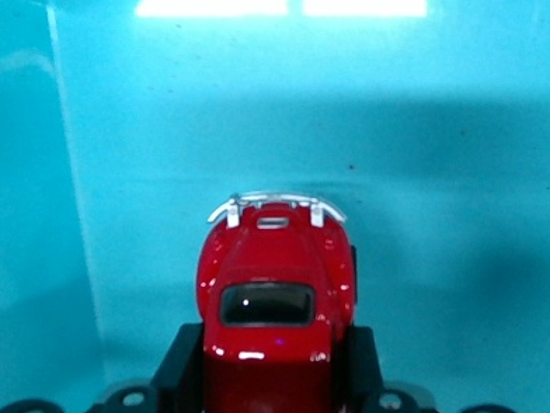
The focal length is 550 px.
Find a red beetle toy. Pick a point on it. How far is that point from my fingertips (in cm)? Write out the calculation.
Where the fingertips would meet: pixel (279, 358), depth ≈ 16.4 cm
Red beetle toy: pixel (272, 306), depth ≈ 13.7 cm
Forward = object depth − fingertip depth = 13.7 − 16.4 = -2.7 cm
Right of the fingertips ≈ 0.0 cm
Down from the fingertips ≈ -2.3 cm
Distance = √(forward² + right² + down²) = √((-2.7)² + 0.0² + (-2.3)²) = 3.5 cm
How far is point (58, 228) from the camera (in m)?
0.198
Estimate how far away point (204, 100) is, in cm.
19.8
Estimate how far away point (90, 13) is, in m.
0.195
